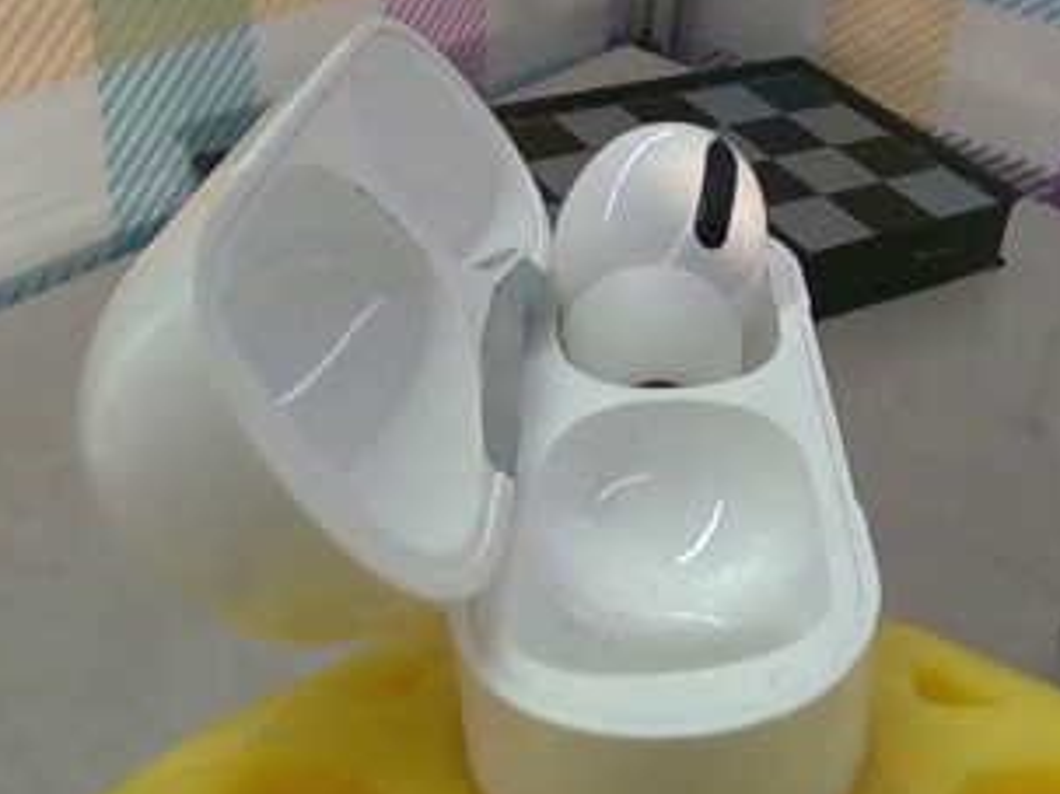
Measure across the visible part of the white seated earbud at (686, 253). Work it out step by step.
Physical size ≈ 1.4 cm
Edges: (554, 253), (764, 253)
Size in the image = 764 − 554 = 210 px
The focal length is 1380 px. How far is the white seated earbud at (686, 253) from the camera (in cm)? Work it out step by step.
Distance from the camera = focal length × physical size ÷ size in the image = 1380 × 1.4 ÷ 210 = 9.2 cm
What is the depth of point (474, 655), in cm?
6.2
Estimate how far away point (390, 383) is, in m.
0.069
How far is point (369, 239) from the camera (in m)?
0.076
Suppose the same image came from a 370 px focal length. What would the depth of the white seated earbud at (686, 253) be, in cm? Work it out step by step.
Distance from the camera = focal length × physical size ÷ size in the image = 370 × 1.4 ÷ 210 = 2.5 cm
